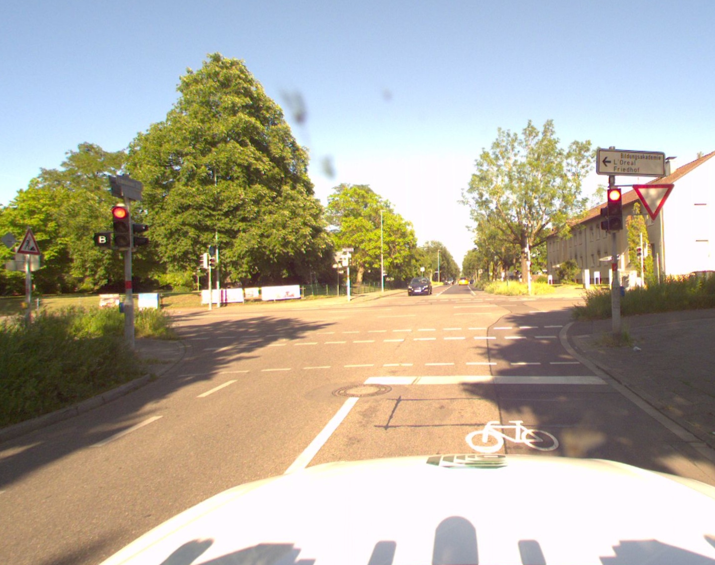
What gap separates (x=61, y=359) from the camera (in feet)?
25.2

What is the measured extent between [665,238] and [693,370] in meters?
32.2

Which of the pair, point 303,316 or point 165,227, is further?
point 165,227

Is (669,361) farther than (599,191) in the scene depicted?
No

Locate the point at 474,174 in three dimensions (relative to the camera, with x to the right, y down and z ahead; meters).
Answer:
(9.45, -8.57, 37.66)

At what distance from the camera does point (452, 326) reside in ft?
44.7

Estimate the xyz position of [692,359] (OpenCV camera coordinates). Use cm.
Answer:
(522, 121, 671)

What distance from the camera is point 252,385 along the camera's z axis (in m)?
7.52

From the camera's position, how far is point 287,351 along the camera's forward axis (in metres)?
10.8

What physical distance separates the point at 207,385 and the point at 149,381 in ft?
4.55

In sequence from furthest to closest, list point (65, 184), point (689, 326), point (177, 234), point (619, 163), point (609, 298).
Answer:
point (65, 184) > point (177, 234) > point (609, 298) > point (689, 326) > point (619, 163)

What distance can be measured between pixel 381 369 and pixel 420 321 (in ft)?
27.2

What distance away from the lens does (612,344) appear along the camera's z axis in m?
8.62

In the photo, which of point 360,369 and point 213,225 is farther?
point 213,225

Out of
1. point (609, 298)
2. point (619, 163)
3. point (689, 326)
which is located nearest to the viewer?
point (619, 163)

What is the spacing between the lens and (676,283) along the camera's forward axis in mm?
13837

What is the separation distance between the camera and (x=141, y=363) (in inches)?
348

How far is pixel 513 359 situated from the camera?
8.19 meters

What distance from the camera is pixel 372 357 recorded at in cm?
914

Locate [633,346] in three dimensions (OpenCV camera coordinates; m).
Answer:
(5.15, 1.20, 8.25)

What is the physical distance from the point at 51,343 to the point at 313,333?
285 inches

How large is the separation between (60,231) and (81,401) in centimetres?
3503

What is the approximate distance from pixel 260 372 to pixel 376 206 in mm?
48286
